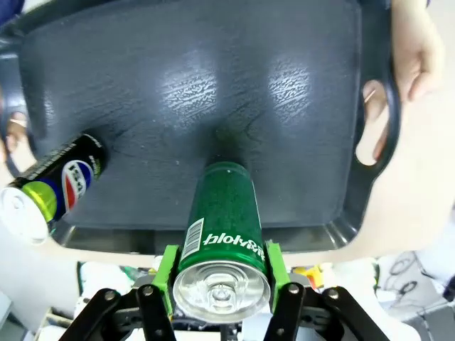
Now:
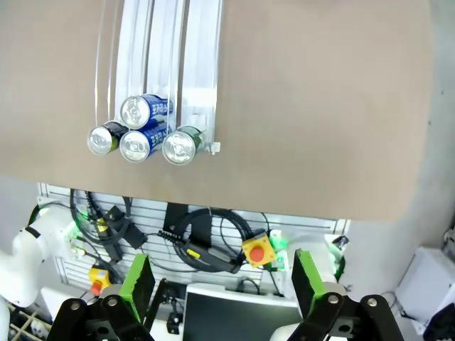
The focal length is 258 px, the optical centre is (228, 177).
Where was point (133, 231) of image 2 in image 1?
hidden
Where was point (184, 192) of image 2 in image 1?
hidden
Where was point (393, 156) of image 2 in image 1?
[433, 201]
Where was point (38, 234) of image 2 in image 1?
hidden
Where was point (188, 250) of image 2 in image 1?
hidden
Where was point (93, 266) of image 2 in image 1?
hidden
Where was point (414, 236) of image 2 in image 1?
hidden
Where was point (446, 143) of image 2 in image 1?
out of view
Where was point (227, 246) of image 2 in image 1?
hidden
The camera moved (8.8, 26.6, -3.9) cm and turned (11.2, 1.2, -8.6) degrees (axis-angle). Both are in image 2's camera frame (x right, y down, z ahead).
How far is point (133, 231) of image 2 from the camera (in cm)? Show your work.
In image 1: hidden, so can't triangulate
Estimated depth ≈ 76.3 cm
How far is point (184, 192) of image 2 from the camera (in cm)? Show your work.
In image 1: hidden, so can't triangulate
Estimated depth ≈ 55.7 cm
